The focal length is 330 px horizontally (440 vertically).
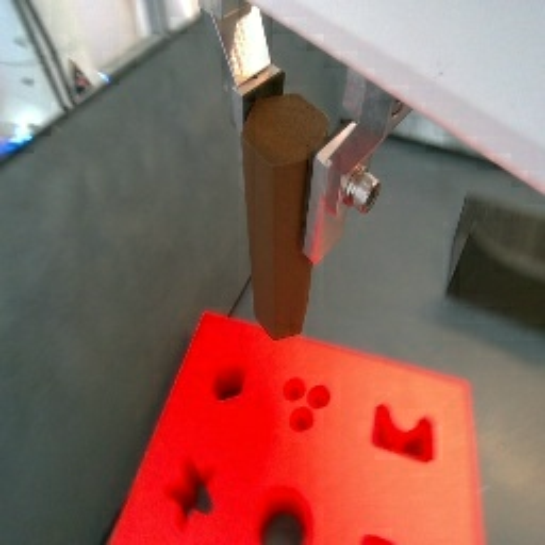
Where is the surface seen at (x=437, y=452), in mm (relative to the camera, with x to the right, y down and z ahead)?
(123, 96, 238)

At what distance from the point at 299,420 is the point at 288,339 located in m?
0.054

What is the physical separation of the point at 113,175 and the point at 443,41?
1.007 ft

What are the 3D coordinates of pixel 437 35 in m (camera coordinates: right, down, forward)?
(0.033, -0.034, 0.063)

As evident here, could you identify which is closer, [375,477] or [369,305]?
[375,477]

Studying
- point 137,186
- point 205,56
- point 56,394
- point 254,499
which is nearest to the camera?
point 254,499

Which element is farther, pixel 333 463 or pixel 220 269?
pixel 220 269

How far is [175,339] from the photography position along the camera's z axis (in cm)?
32.4

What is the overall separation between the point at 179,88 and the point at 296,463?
31.4 cm

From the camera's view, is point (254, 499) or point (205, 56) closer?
point (254, 499)

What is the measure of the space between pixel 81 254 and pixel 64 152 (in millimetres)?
70

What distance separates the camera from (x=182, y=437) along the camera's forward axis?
0.254 m

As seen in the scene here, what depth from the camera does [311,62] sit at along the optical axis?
0.532 m

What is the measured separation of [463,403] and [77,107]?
381 millimetres

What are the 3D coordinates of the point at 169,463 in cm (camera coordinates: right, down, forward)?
(-7.2, 10.4, 24.5)

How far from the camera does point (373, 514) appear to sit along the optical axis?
0.220 metres

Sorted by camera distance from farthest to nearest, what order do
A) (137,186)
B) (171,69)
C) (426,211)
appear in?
1. (426,211)
2. (171,69)
3. (137,186)

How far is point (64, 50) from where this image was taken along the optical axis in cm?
42.2

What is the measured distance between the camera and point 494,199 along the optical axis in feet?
1.491

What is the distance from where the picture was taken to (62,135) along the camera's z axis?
0.948 feet

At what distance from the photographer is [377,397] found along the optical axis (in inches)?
10.33

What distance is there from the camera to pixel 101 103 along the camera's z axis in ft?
1.031

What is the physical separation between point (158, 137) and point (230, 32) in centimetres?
25.8
